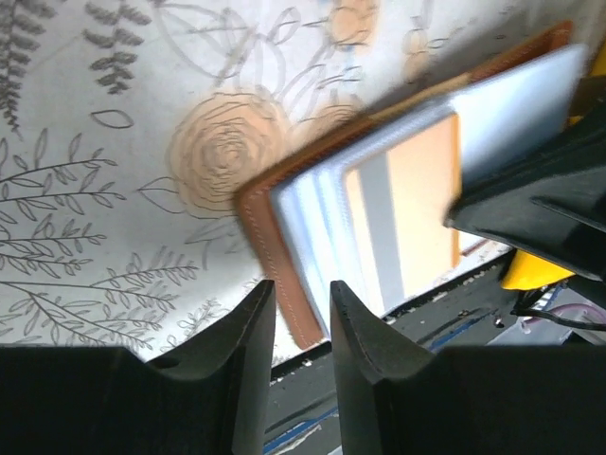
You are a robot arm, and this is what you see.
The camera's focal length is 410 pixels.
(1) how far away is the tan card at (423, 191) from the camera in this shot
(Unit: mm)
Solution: It's 165 mm away.
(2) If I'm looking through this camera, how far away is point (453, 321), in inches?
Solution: I'd estimate 12.6 in.
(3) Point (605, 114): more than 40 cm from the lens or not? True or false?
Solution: false
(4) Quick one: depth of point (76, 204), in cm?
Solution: It's roughly 10.5 cm from the lens.
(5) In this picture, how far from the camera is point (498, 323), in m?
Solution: It's 0.376 m away.
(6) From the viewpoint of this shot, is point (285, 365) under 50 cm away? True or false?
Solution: true
